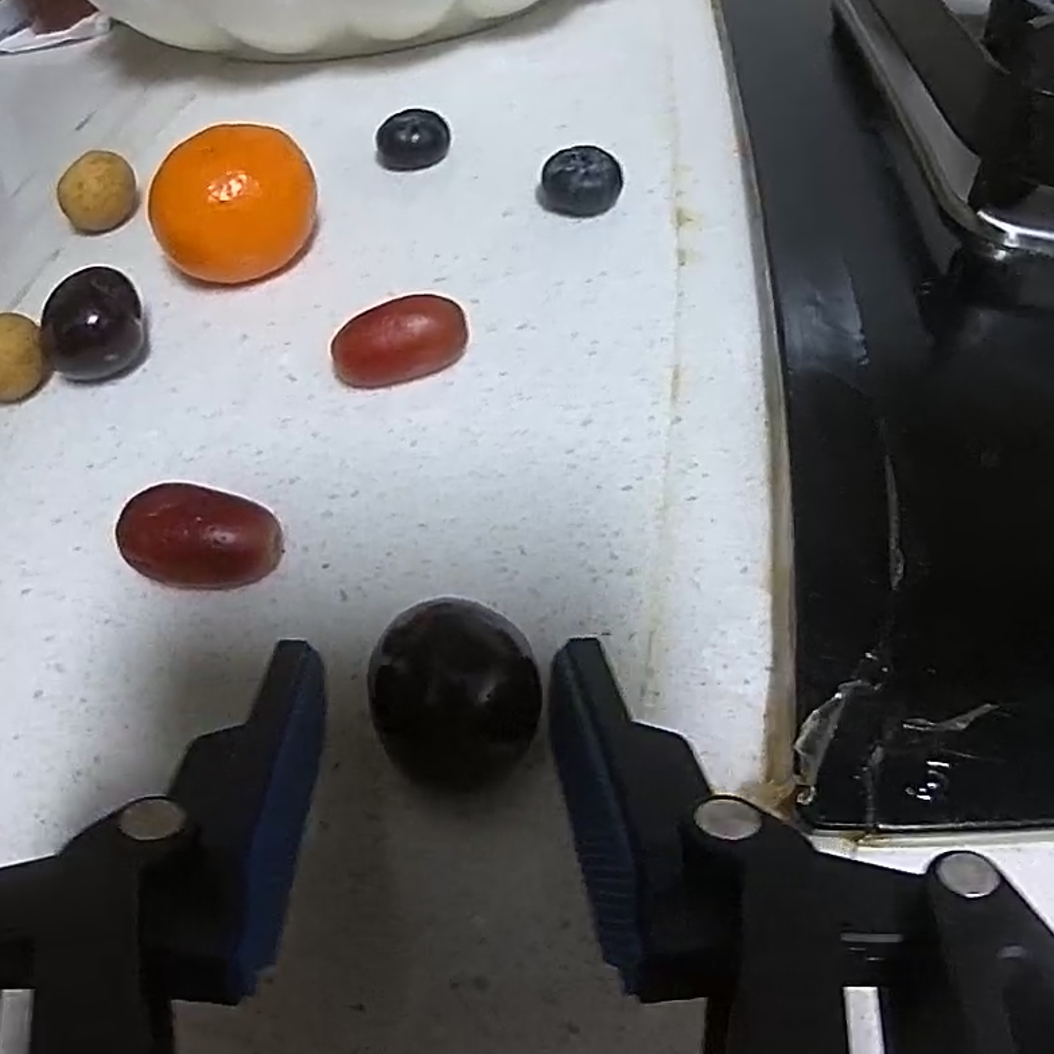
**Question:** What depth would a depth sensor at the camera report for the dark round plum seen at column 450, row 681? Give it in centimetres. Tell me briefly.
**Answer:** 11.0 cm, roughly.

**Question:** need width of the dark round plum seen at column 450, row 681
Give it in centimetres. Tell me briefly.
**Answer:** The dark round plum seen at column 450, row 681: about 2.5 cm.

